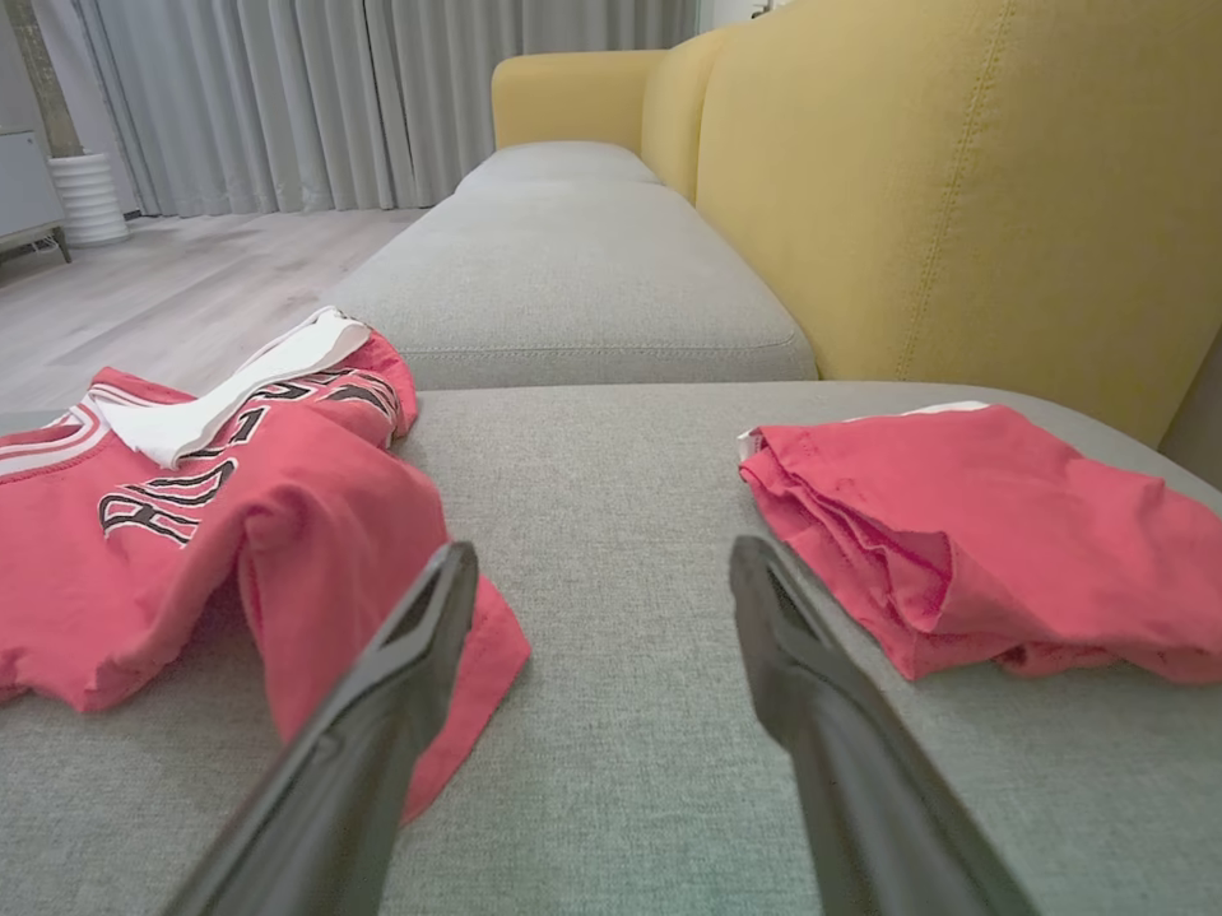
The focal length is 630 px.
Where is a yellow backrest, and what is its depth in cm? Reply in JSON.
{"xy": [993, 173], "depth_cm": 46.5}
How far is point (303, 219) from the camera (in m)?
3.071
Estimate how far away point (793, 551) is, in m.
0.250
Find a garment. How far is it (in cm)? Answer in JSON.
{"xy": [1004, 552], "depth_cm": 19.6}
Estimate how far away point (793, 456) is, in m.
0.258
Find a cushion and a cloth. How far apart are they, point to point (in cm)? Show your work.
Cushion: at (557, 282), depth ≈ 67.6 cm
Cloth: at (166, 431), depth ≈ 30.8 cm
Gap in the image plane ≈ 26.9 cm
Depth gap = 67.6 - 30.8 = 36.8 cm
Total distance = √(gap in the image plane² + depth gap²) = √(26.9² + 36.8²) = 45.6 cm
